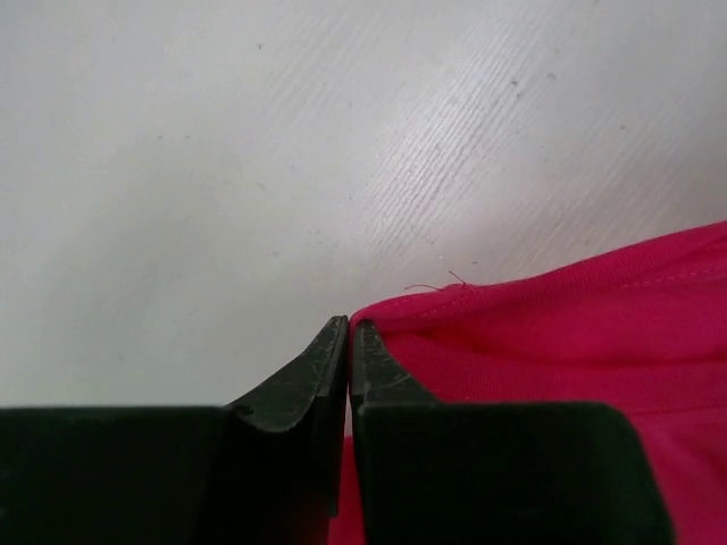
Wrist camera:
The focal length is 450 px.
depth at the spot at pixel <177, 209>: 0.25 m
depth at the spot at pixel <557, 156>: 0.22 m
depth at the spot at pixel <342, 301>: 0.24 m
